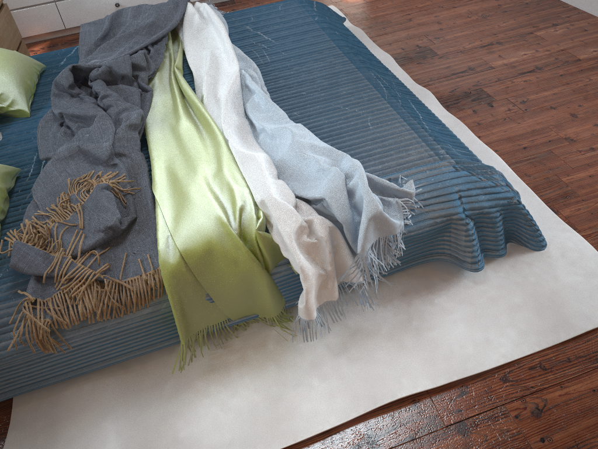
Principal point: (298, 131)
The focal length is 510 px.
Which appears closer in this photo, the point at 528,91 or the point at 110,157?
the point at 110,157

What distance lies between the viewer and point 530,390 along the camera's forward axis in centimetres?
130

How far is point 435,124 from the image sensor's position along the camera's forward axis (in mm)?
1878

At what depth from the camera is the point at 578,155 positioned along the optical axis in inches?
79.0

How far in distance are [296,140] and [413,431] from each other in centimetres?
85

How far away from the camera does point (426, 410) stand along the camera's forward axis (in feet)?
4.22

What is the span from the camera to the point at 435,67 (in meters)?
2.71

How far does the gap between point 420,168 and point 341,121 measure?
14.8 inches

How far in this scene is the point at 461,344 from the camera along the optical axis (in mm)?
1387

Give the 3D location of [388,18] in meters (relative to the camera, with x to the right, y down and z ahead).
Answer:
(0.58, -0.74, 3.31)

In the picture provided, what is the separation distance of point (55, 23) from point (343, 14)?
205 cm

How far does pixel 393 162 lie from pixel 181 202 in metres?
0.67

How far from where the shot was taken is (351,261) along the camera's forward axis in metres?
1.40

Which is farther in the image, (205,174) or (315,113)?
(315,113)

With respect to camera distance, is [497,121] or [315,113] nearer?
[315,113]

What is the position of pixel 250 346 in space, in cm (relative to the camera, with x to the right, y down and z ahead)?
(-14, 62, 148)

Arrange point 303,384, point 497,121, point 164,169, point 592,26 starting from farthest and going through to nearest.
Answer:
1. point 592,26
2. point 497,121
3. point 164,169
4. point 303,384

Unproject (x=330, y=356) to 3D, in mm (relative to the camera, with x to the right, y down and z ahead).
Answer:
(87, 622, 1415)

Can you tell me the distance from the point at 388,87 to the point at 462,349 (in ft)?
3.35

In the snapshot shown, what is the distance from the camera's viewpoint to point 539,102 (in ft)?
7.67

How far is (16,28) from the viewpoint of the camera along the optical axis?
2993 mm

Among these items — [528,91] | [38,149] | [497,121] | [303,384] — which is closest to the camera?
[303,384]

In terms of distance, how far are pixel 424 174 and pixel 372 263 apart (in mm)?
316
